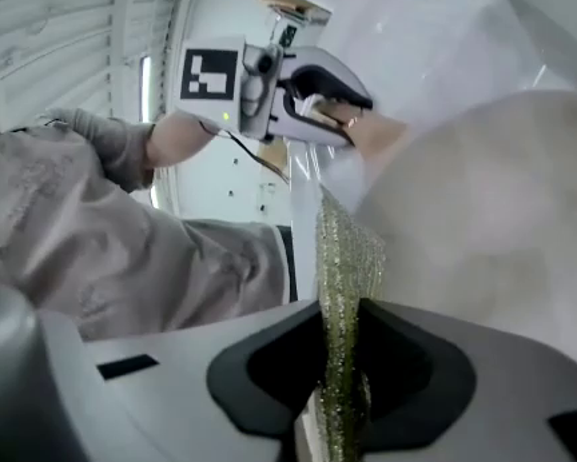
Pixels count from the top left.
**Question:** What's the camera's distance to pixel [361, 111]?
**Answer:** 176 millimeters

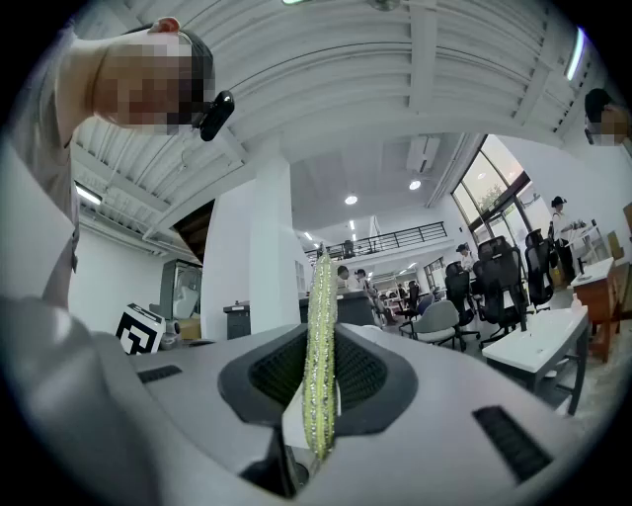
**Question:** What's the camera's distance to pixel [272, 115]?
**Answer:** 1115 millimeters

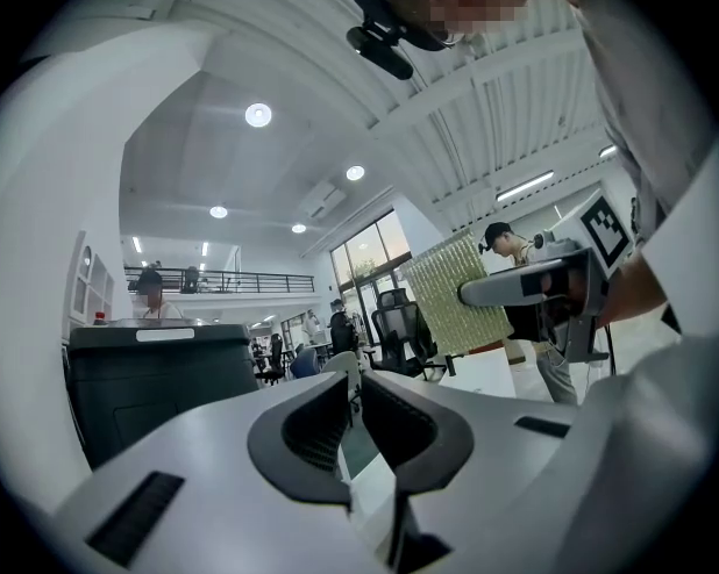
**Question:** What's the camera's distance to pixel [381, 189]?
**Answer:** 5376 millimeters

